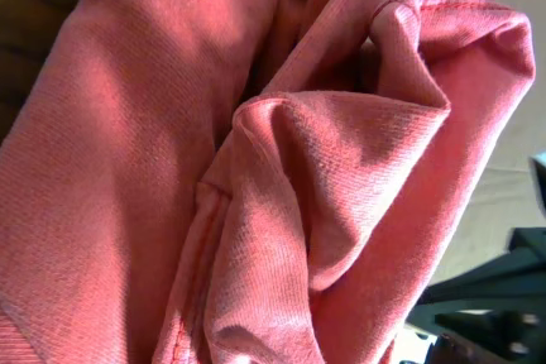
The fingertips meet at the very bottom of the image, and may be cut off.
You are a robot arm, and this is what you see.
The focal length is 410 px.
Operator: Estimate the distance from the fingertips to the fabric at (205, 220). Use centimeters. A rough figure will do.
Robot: ~3 centimeters
